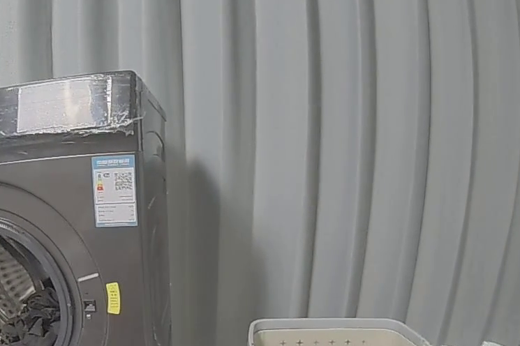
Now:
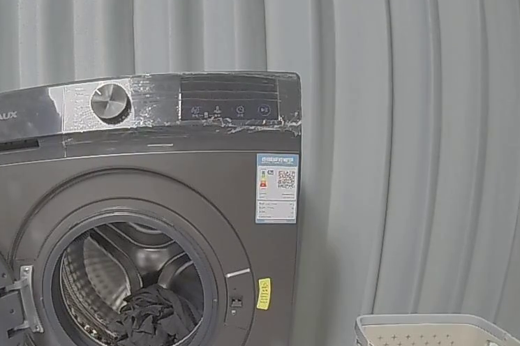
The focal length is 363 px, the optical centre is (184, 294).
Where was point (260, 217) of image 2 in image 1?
[100, 221]
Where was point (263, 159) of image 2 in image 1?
[98, 162]
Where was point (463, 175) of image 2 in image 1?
[401, 169]
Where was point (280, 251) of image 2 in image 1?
[125, 255]
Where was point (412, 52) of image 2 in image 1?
[339, 41]
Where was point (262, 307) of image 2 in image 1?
[114, 312]
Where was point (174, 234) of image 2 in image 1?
[26, 240]
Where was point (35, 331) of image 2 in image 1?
out of view
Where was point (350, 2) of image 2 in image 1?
out of view
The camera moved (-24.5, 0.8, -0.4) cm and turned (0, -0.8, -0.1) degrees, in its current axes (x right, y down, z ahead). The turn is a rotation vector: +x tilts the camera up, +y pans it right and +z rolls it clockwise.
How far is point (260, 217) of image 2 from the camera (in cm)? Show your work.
Same point in image 1: (100, 221)
Lens distortion: small
Corrected for the turn = (100, 221) rotated by (0, 0.8, 0.1) degrees = (105, 221)
Shift in x = 105 - 260 = -155 px
Pixels from centre = 105 - 184 = -79 px
Depth = (focal length * move right - pixels from centre * move ahead) / shift = (363 * (-24.5) - (-79) * (-0.4)) / (-155) = (-8893.5 - 31.6) / (-155) = -8925.1 / (-155) = 57.6 cm
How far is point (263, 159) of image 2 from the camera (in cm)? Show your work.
Same point in image 1: (98, 162)
Lens distortion: too large to triangulate
Depth ~ 54.1 cm
